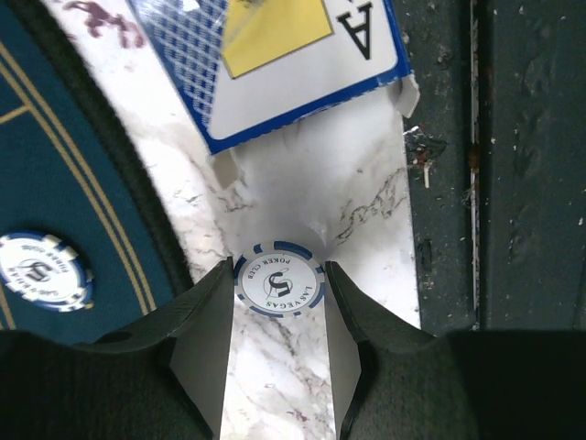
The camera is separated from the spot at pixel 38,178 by 14.0 cm.
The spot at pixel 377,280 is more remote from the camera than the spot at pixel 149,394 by 10.7 cm.
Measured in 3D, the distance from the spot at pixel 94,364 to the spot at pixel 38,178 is 12.9 cm.
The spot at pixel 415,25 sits 11.8 cm from the camera.
